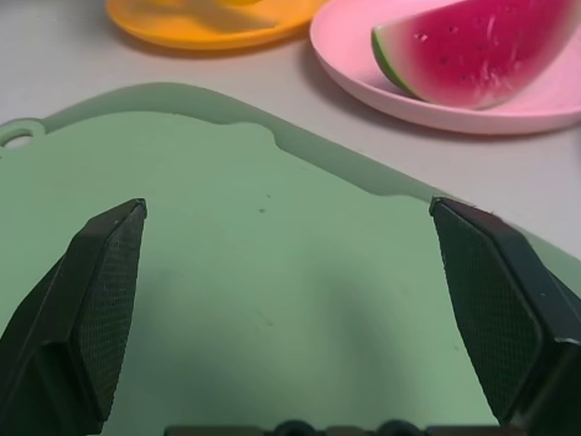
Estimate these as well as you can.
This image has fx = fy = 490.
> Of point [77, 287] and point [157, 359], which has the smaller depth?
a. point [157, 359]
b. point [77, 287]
b. point [77, 287]
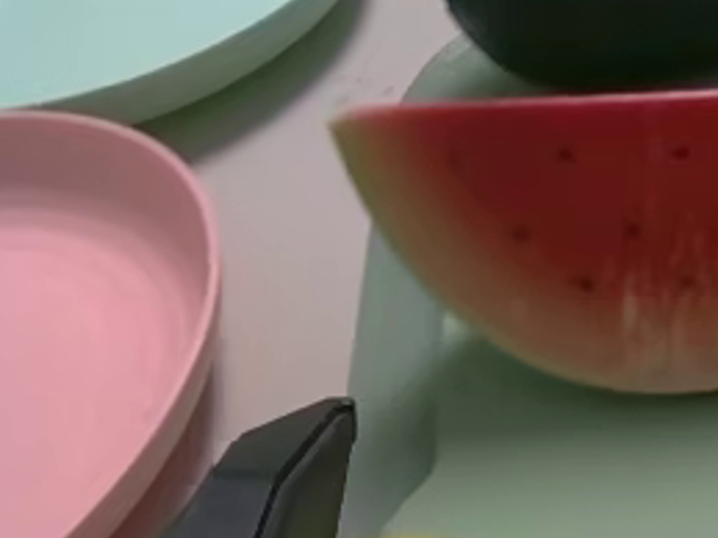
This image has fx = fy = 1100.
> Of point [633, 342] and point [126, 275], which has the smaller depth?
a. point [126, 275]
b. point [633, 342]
b. point [633, 342]
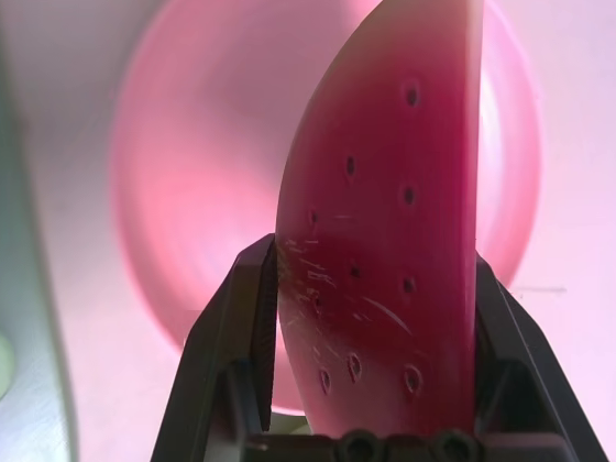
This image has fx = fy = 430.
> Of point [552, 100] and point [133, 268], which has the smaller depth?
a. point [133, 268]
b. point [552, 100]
a. point [133, 268]
